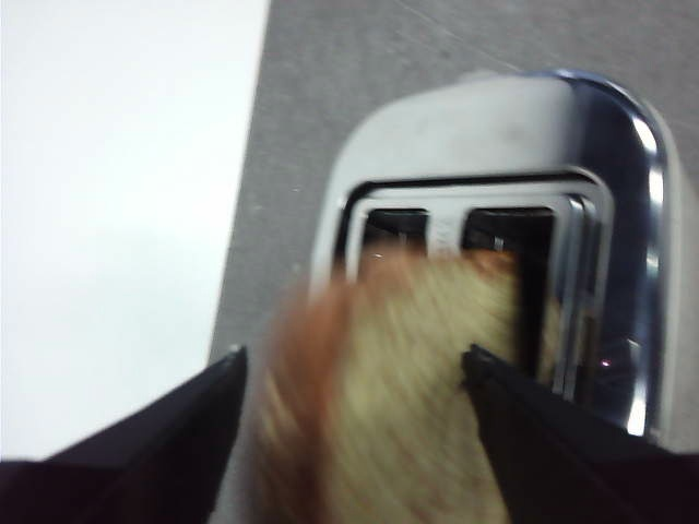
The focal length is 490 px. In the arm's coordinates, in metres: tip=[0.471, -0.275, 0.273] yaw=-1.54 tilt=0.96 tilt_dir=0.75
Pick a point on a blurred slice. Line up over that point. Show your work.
Blurred slice: pixel (382, 394)
Spot straight below the gripper: (439, 372)
Gap right in the picture: about -0.013 m
Gap up in the picture: about -0.007 m
Picture right, in the arm's axes = (cos(yaw), sin(yaw)) = (cos(-1.54), sin(-1.54)) = (0.031, -1.000)
Picture up, in the arm's axes = (-sin(yaw), cos(yaw)) = (1.000, 0.031)
Move = gap right * picture right + gap up * picture up = -0.013 * (0.031, -1.000) + (-0.007) * (1.000, 0.031) = (-0.007, 0.013) m
Goal = tip + move = (0.471, -0.275) + (-0.007, 0.013) = (0.464, -0.262) m
Distance to move = sqrt((-0.007)^2 + 0.013^2) = 0.015 m
Lined up before moving (within 0.02 m)? 0.015 < 0.02, so yes
